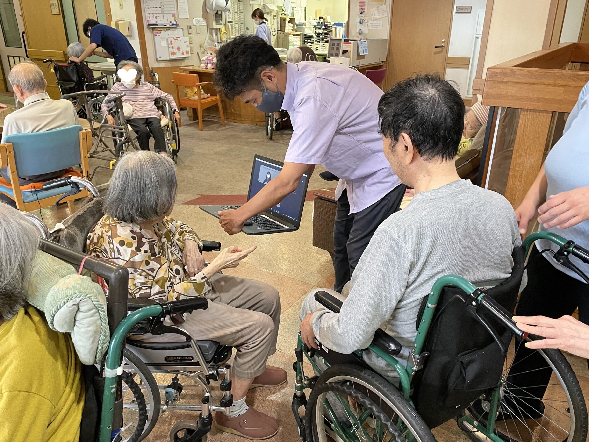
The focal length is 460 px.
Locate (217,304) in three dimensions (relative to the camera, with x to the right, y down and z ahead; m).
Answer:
(-0.27, 0.29, 1.60)

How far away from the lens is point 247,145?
606 centimetres

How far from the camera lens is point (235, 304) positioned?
5.82 feet

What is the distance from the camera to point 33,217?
3.87 ft

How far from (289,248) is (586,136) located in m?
2.19

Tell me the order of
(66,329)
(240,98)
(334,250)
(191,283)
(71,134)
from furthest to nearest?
(71,134), (334,250), (240,98), (191,283), (66,329)

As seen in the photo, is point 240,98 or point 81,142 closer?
point 240,98

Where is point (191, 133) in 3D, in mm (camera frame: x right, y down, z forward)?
(-1523, -1294, 6754)

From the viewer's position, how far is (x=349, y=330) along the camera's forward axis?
114 cm

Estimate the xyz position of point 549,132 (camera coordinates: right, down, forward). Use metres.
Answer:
(0.99, -0.34, 1.78)

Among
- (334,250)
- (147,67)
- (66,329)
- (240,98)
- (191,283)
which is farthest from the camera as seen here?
(147,67)

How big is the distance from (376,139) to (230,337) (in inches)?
37.4

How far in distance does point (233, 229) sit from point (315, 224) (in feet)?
3.96

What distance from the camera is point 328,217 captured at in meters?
2.82

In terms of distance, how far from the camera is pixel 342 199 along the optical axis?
2.08 m

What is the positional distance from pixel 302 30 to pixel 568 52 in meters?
7.59

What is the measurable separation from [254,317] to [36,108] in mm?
2538

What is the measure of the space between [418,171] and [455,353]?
45 centimetres

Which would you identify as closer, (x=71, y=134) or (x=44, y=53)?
(x=71, y=134)

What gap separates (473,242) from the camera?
3.48ft

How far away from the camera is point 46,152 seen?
2.94 meters

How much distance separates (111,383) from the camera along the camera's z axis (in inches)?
42.6

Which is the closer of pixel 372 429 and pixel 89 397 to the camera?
pixel 89 397
